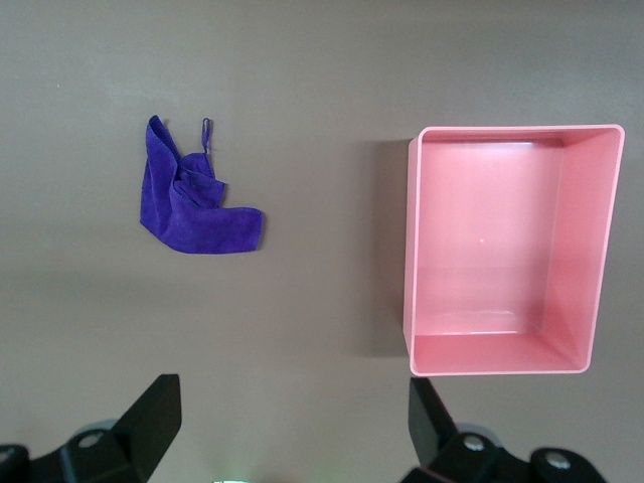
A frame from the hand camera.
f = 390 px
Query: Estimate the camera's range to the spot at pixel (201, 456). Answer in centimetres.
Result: 67.7 centimetres
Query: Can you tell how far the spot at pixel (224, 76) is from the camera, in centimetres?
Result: 53.6 centimetres
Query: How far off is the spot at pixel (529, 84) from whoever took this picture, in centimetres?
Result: 53.5 centimetres
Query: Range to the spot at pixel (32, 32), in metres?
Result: 0.524 metres
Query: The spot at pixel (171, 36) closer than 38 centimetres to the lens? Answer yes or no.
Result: no
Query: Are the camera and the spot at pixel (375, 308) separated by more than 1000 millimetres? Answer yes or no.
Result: no
